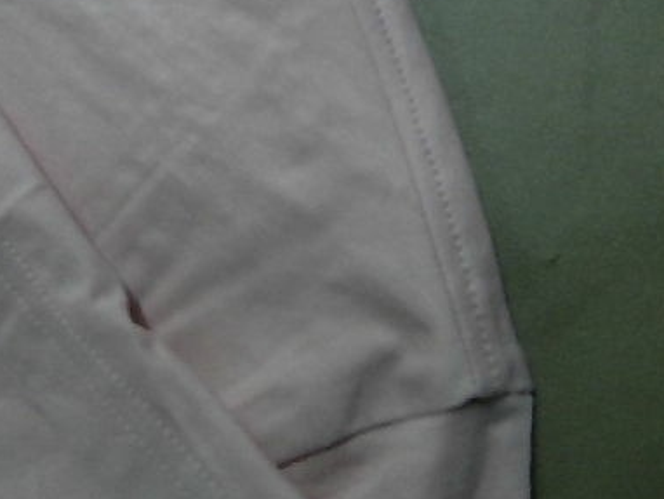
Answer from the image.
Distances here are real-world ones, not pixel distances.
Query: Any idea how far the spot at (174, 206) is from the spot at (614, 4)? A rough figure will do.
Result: Approx. 10 centimetres
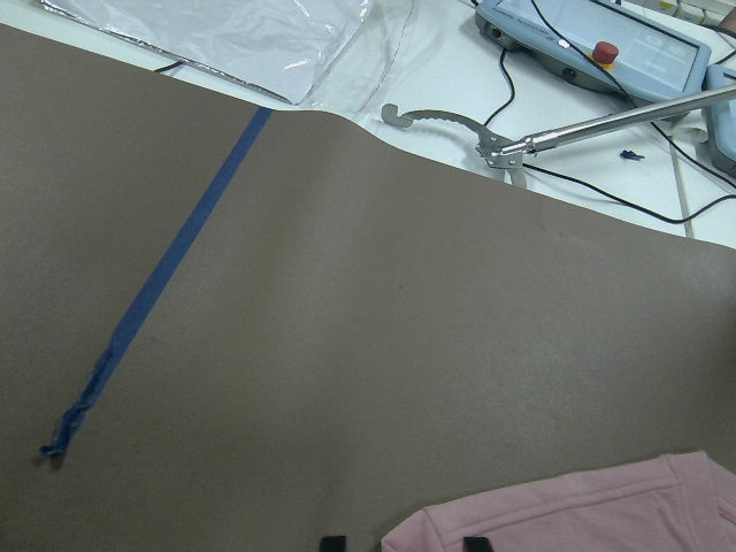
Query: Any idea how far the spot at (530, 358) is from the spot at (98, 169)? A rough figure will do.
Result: Approx. 27 centimetres
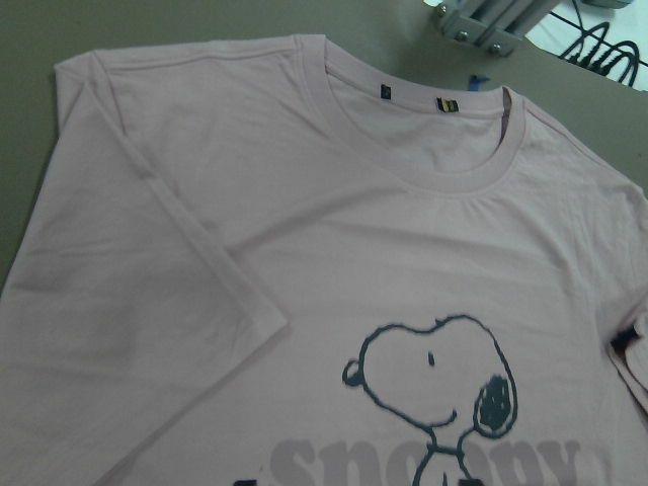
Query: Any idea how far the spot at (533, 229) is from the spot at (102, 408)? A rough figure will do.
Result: Approx. 31 centimetres
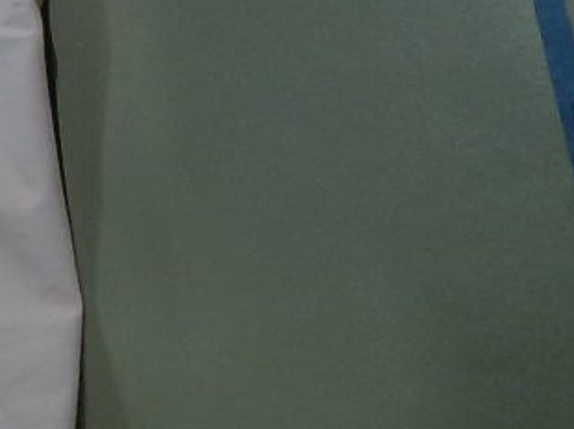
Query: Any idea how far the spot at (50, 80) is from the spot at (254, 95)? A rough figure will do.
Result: Approx. 9 centimetres
